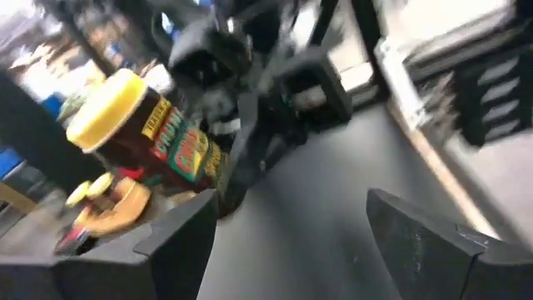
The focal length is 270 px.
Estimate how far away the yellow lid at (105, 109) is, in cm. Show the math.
Physical span ≈ 4.6 cm
Opposite edges: (75, 144), (136, 75)
Span in pixels = √((136 - 75)² + (144 - 75)²) = 92 px
Depth = focal length · physical span / span in pixels = 270 · 4.6 / 92 = 13.5 cm
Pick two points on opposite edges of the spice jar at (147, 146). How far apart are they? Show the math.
Physical span ≈ 4.2 cm
Opposite edges: (131, 168), (177, 108)
Span in pixels = √((177 - 131)² + (168 - 108)²) = 76 px
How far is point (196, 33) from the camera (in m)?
0.21
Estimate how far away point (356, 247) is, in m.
0.31
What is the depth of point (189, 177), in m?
0.15
